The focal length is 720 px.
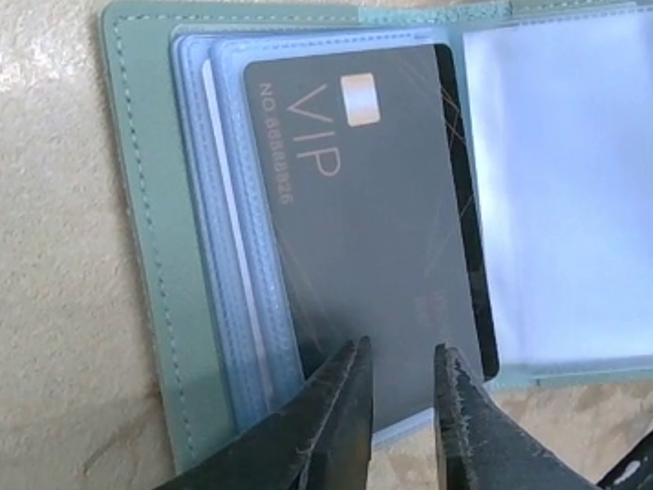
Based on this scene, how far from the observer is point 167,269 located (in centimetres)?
15.0

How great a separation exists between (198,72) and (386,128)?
0.140ft

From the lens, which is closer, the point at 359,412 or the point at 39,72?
the point at 359,412

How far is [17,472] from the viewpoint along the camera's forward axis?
142 mm

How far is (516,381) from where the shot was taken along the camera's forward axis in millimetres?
183

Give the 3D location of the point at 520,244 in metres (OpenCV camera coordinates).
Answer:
(0.050, 0.000, 0.178)

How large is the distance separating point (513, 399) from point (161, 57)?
0.134m

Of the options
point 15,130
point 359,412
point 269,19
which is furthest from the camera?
point 269,19

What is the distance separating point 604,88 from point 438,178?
46mm

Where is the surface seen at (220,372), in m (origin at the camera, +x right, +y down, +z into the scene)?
(-0.022, 0.026, 0.154)

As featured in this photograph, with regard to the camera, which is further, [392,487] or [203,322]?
[392,487]

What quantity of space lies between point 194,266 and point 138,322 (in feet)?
0.052

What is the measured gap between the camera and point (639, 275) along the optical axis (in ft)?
0.558

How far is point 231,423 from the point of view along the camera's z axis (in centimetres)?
15.5

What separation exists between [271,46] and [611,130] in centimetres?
8.3

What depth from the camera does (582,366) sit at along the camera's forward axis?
17.8 cm

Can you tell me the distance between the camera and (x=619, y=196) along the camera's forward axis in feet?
0.553

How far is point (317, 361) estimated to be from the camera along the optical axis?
0.158 m

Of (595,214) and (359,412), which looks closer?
(359,412)

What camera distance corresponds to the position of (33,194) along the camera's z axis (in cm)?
14.1

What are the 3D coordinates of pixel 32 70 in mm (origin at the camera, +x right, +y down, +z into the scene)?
(-53, -32, 140)

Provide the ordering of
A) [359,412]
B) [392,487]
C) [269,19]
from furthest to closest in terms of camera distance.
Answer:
[392,487]
[269,19]
[359,412]

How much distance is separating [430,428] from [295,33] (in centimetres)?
10.7
